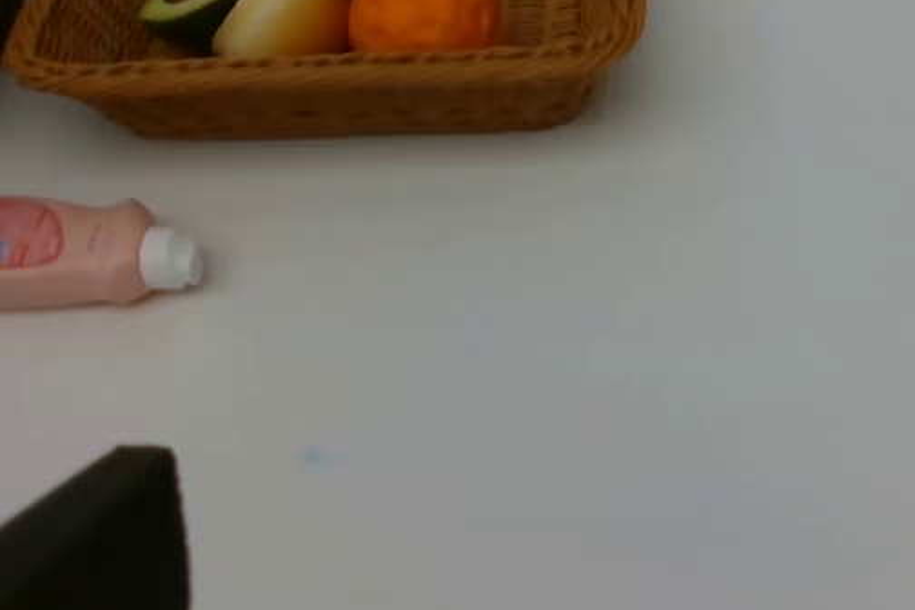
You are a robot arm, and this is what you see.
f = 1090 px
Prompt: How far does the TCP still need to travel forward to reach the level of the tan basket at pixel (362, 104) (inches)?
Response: It's 15.1 in.

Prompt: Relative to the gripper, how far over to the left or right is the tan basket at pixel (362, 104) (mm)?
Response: 102 mm left to line up with the tan basket at pixel (362, 104).

